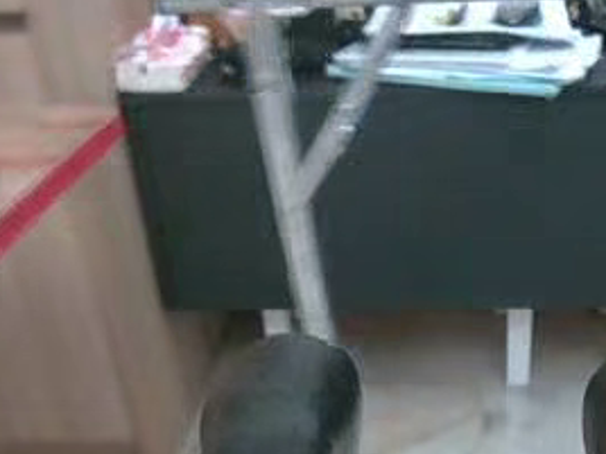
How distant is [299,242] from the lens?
607 millimetres

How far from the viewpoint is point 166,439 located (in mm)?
1354

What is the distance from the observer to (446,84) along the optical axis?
1.172 metres

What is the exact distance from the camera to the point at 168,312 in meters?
1.385

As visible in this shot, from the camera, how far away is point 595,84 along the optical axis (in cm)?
115.2

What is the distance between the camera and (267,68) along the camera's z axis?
21.98 inches

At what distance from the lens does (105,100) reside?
121.2 cm

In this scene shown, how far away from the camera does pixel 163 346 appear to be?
1369mm

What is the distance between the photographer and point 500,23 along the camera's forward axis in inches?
50.21

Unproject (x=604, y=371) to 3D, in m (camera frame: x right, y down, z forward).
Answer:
(0.032, 0.015, 0.095)
